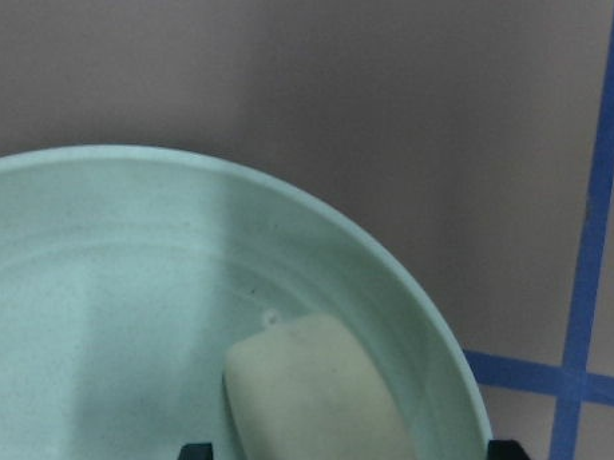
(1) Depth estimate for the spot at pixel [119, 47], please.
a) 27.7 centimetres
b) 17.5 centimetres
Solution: b
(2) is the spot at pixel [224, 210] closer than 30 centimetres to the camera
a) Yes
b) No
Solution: a
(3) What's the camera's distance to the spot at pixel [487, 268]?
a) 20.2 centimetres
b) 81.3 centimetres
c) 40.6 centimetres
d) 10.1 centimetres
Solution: a
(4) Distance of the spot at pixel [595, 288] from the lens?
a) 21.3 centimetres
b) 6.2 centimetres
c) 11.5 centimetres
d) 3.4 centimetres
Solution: a
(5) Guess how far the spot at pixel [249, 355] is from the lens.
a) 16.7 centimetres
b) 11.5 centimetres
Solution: a
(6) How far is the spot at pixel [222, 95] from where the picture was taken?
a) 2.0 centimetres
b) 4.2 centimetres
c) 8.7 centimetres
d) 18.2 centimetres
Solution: d
